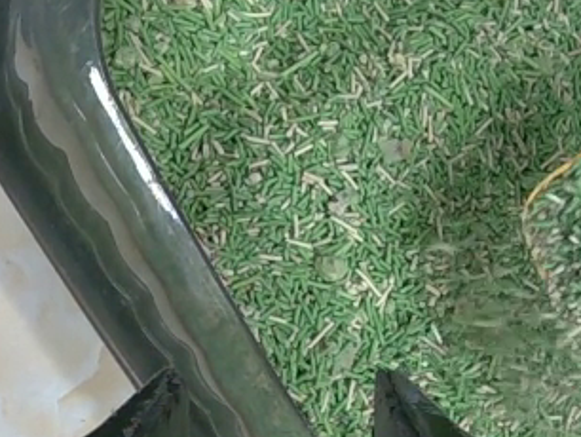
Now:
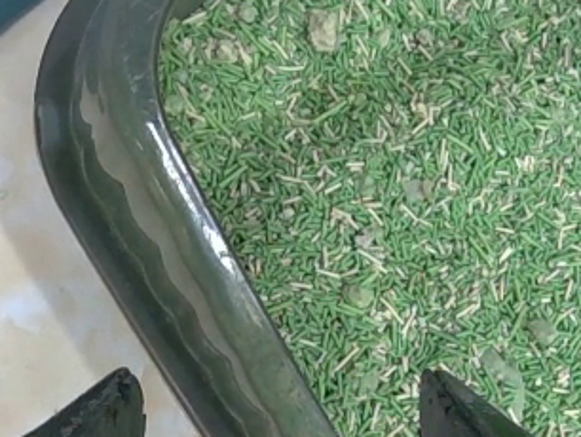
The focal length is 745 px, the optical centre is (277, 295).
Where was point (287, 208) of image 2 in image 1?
[254, 172]
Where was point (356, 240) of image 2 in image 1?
[329, 206]
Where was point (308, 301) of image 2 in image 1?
[278, 274]
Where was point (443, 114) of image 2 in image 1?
[423, 66]
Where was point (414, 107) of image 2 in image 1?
[392, 58]
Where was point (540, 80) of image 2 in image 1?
[527, 27]
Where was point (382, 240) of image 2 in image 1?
[357, 206]
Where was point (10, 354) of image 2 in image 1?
out of view
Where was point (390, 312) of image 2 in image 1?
[366, 284]
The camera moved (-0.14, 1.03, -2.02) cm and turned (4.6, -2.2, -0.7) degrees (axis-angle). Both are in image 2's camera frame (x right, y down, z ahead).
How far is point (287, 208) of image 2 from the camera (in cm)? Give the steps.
Match in image 1: (254, 172)
Lens distortion: small
Corrected for the turn = (254, 172) rotated by (-4.6, 2.2, 0.7) degrees = (284, 233)
Disparity in y = 233 − 208 = 25 px
Pixels from centre = 233 − 295 = -62 px
Depth = (focal length × move down − pixels from centre × move ahead) / disparity = (745 × 1.03 − (-62) × (-2.02)) / 25 = (767.35 − 125.24) / 25 = 642.11 / 25 = 25.7 cm
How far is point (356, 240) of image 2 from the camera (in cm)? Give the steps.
Match in image 1: (329, 206)
Lens distortion: small
Corrected for the turn = (329, 206) rotated by (-4.6, 2.2, 0.7) degrees = (358, 267)
Disparity in y = 267 − 240 = 27 px
Pixels from centre = 267 − 295 = -28 px
Depth = (focal length × move down − pixels from centre × move ahead) / disparity = (745 × 1.03 − (-28) × (-2.02)) / 27 = (767.35 − 56.56) / 27 = 710.79 / 27 = 26.3 cm
